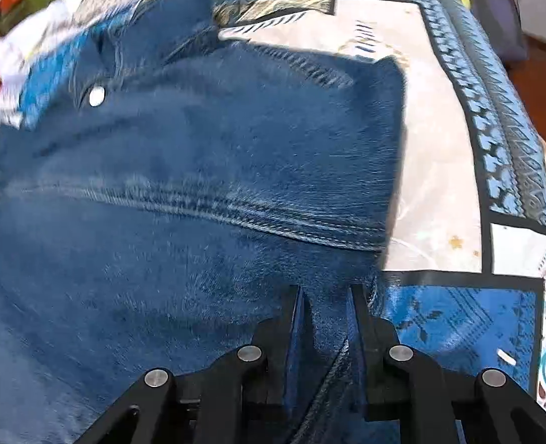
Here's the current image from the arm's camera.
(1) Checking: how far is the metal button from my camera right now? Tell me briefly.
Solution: From the lens, the metal button is about 25.1 cm away.
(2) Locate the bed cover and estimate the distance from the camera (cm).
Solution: column 446, row 156, 14.4 cm
